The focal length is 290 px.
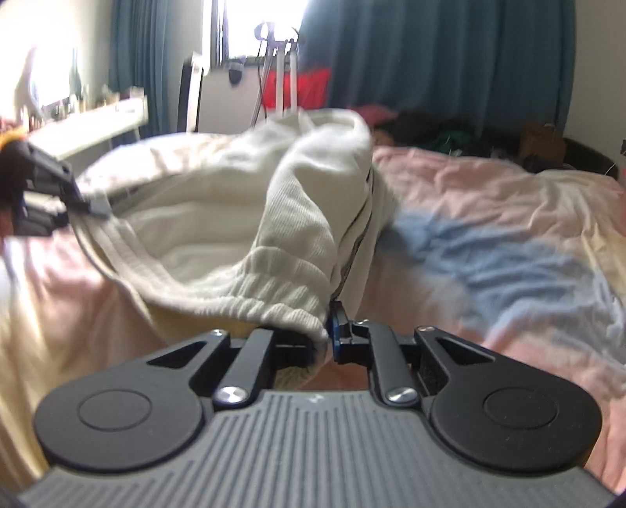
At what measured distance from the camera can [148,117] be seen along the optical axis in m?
1.723

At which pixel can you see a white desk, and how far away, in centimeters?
(89, 124), 114.5 centimeters

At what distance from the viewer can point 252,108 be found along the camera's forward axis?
182.5cm

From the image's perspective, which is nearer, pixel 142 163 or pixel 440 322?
pixel 440 322

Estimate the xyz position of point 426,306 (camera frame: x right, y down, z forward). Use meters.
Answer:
(0.098, 0.057, 0.252)

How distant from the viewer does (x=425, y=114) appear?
4.711 ft

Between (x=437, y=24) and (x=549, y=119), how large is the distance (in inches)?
39.16

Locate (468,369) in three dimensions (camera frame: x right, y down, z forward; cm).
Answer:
(3.8, 3.2, 6.3)

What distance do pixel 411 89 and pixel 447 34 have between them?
1.478 feet

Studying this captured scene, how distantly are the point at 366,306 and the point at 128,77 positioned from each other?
262.6 centimetres

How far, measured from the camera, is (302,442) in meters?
0.044

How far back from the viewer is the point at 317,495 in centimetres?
3.2

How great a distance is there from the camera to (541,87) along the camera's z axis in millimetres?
1303

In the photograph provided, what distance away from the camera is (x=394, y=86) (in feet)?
5.023

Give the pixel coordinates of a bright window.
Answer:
(242, 25)

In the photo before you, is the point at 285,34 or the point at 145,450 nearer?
the point at 145,450

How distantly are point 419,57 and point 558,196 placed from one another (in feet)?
4.400

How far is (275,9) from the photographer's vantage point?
149.0cm
